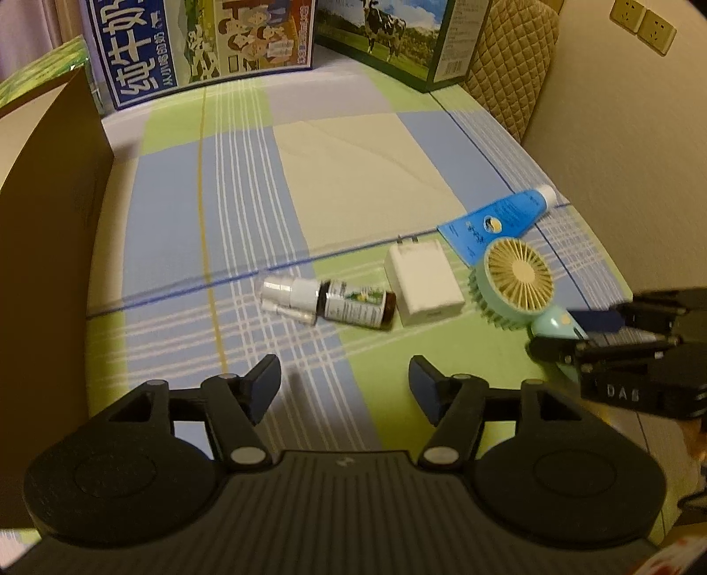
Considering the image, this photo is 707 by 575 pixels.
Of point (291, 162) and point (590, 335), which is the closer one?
point (590, 335)

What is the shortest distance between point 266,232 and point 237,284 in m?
0.05

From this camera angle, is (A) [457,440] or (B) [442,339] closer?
(A) [457,440]

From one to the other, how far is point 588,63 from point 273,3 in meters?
0.74

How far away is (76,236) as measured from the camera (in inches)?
7.39

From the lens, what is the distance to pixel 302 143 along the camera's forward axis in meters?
0.30

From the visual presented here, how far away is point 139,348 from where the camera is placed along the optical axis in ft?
0.61

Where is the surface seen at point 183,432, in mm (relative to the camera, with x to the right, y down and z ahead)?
(-95, 88, 161)

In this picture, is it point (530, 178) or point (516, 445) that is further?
point (530, 178)

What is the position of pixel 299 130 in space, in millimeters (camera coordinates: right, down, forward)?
(-47, -155, 312)

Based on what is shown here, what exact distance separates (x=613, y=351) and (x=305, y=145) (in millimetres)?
303

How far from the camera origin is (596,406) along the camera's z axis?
0.631 feet

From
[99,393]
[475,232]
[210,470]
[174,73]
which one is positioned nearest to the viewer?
[210,470]

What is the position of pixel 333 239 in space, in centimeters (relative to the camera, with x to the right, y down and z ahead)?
(-0.9, -3.2, 24.8)

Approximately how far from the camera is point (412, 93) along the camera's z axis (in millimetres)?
384

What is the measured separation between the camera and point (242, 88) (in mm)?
352

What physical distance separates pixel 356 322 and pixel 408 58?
14.35 inches

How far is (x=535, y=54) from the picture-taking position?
0.53 meters

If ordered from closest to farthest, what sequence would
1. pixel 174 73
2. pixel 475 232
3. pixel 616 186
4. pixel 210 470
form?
pixel 210 470, pixel 475 232, pixel 174 73, pixel 616 186

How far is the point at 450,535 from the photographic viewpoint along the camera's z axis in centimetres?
3.9

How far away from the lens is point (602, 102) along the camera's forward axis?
52.3cm

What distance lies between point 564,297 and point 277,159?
289mm

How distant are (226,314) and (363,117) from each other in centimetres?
26.0
